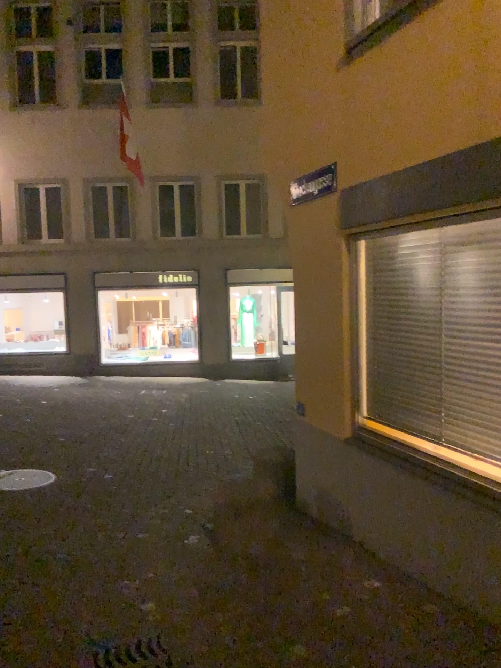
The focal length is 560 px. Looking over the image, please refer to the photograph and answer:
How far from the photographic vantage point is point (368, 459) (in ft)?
12.8

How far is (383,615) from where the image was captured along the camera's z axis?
10.0 feet

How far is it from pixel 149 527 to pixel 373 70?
12.5 ft

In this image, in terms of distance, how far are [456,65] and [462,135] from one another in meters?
0.38

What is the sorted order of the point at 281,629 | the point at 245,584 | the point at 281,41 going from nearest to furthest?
the point at 281,629 → the point at 245,584 → the point at 281,41

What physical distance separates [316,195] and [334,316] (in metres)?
1.02

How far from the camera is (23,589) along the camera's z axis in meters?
3.52

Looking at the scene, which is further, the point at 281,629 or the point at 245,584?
the point at 245,584

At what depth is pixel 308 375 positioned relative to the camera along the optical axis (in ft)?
15.7

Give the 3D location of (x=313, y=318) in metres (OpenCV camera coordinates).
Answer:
(0.54, -0.07, 4.68)

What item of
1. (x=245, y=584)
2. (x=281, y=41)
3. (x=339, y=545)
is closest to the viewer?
(x=245, y=584)

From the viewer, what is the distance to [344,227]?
4094mm

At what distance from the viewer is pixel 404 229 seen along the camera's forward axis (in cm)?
343

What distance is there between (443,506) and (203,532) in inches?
78.6

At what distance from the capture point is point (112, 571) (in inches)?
150

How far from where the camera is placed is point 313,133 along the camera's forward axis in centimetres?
446

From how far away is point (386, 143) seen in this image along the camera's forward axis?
354 centimetres

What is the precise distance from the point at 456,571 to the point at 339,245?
2270mm

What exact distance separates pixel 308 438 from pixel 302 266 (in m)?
1.48

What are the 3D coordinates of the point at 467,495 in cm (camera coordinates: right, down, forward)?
(119, 92, 304)

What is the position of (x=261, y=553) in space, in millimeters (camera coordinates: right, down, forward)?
(82, 1605, 3941)

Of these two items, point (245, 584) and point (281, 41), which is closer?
point (245, 584)
